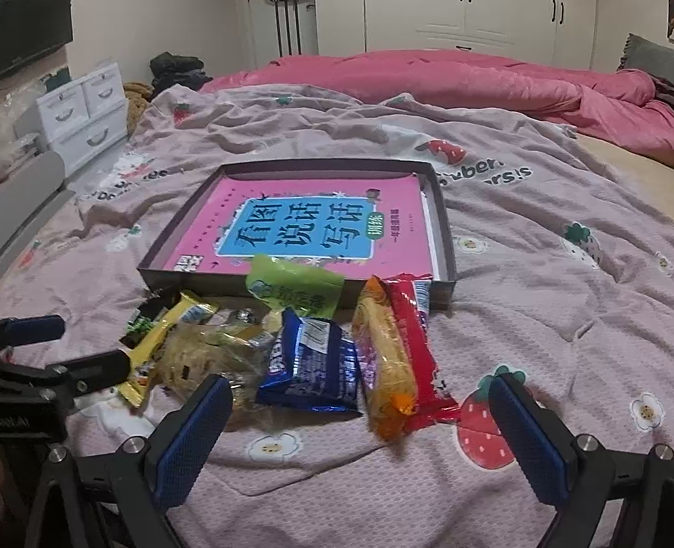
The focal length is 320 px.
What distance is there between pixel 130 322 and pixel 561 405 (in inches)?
13.14

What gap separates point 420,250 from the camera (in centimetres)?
30.7

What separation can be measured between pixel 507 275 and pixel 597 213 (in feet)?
0.629

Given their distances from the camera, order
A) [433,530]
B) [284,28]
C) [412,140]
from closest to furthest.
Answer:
[433,530] < [412,140] < [284,28]

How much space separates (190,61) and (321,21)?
3.624 ft

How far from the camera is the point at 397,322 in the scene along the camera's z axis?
205mm

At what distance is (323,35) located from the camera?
209.7 centimetres

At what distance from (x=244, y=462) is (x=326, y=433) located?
0.190 ft

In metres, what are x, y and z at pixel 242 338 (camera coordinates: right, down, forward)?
(-0.059, 0.039, 0.186)

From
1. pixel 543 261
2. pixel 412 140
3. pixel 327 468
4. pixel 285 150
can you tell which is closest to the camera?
pixel 327 468

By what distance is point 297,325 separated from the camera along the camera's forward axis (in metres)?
0.206

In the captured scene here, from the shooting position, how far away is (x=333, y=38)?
6.911ft

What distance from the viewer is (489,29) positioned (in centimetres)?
175.5

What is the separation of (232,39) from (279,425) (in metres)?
3.547

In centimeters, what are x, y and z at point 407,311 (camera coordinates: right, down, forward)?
(4.7, 2.5, 20.8)

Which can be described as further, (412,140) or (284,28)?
(284,28)

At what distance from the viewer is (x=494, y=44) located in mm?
1831

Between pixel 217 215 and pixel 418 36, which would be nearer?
pixel 217 215

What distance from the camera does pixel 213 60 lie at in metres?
2.297

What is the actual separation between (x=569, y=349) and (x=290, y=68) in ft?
3.201

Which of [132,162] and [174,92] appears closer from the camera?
[132,162]

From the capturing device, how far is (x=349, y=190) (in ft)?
1.317

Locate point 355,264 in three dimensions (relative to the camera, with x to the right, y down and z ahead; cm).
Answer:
(1.7, -0.9, 30.0)
